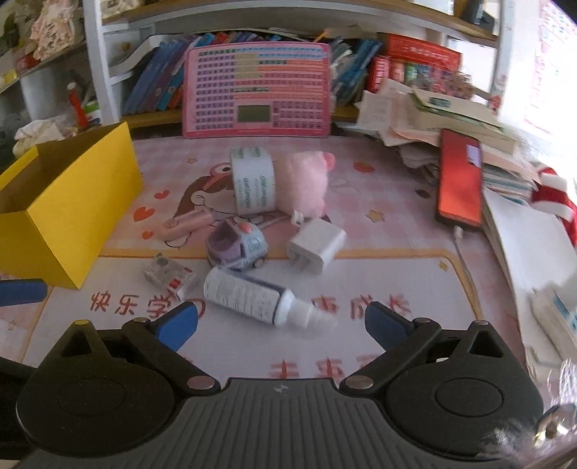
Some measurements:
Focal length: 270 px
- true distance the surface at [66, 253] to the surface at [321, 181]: 300 millimeters.
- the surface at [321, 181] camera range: 303 millimeters.
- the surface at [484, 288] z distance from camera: 248 millimeters.
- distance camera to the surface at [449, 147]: 331 millimeters.
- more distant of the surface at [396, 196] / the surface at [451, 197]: The surface at [396, 196].
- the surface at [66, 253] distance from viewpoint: 224 millimeters.
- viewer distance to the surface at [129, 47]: 534 millimeters.
